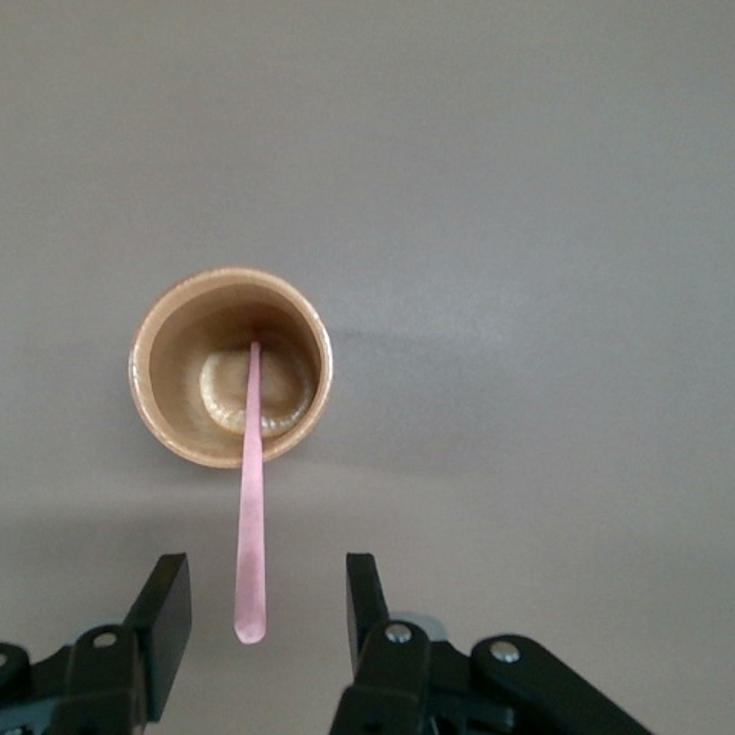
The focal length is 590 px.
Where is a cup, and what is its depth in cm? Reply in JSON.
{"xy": [207, 397], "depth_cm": 35.8}
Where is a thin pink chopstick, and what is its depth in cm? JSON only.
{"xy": [248, 588], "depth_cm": 17.6}
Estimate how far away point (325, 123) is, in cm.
37.2
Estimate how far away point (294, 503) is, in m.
0.35
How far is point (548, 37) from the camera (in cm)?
37.5
